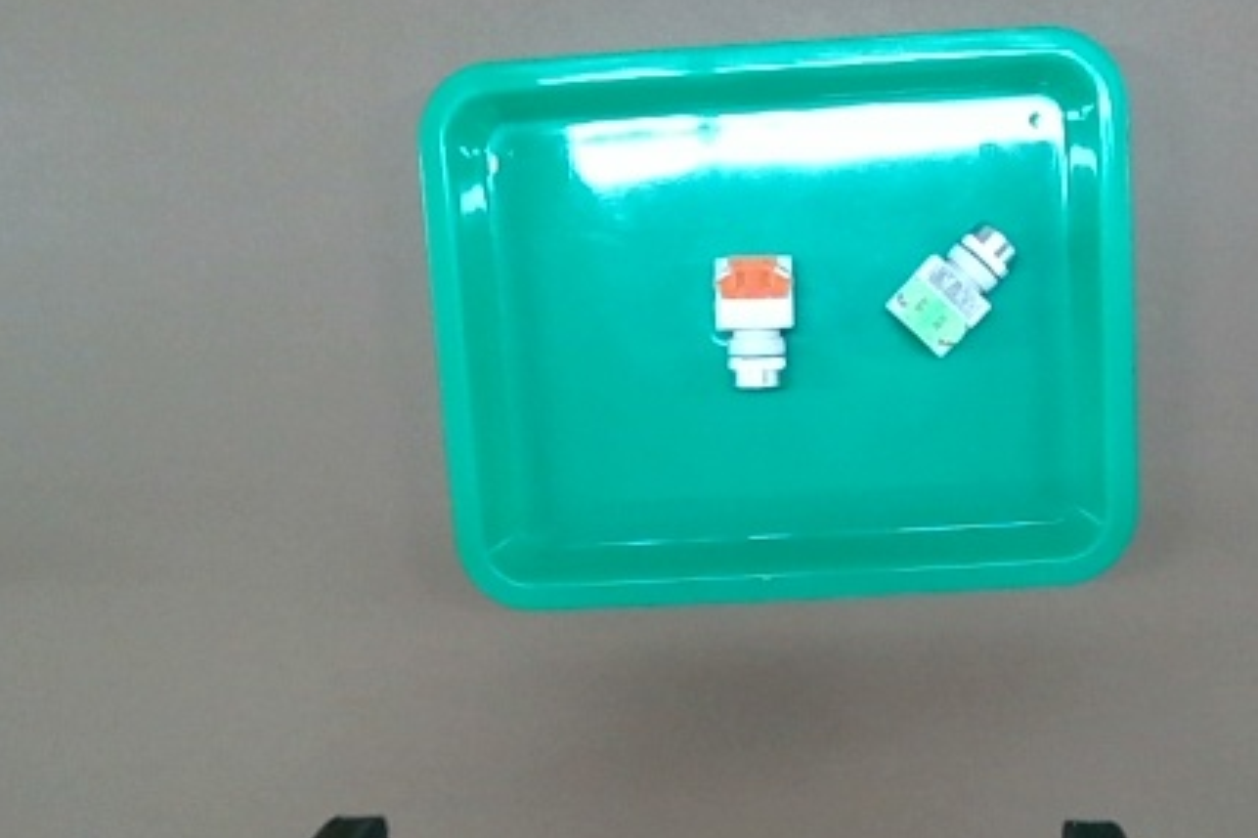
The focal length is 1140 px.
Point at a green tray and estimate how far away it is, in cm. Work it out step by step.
Pixel: (587, 183)
Opposite edges: (438, 343), (1129, 300)
Size in pixels = sqrt((1129 - 438)^2 + (343 - 300)^2) = 692 px
Real size ≈ 33.0 cm
Distance from the camera = focal length * real size / size in pixels = 1140 * 33.0 / 692 = 54.4 cm
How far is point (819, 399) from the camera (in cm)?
57.4
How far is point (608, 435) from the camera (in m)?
0.579
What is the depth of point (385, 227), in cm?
56.8
